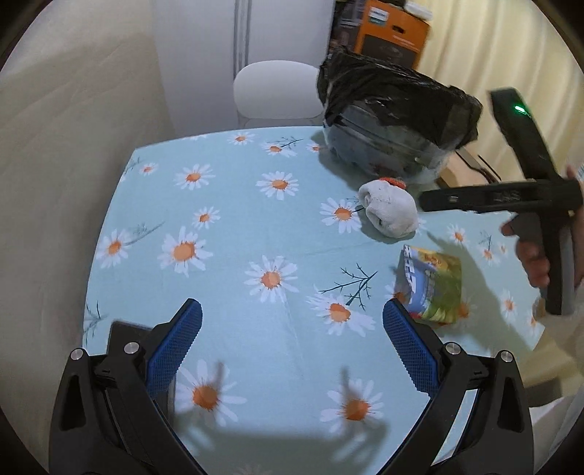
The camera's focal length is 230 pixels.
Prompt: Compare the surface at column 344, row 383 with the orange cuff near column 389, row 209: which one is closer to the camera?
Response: the surface at column 344, row 383

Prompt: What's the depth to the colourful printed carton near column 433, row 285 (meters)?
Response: 0.188 metres

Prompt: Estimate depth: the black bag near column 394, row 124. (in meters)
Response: 0.229 metres

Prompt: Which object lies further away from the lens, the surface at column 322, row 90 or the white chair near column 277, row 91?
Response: the white chair near column 277, row 91

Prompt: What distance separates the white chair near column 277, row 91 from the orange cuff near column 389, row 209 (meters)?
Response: 0.805 metres

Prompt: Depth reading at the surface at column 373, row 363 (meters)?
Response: 0.177 metres

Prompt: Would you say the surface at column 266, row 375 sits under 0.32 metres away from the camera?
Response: yes

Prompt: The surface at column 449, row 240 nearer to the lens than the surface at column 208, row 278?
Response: no

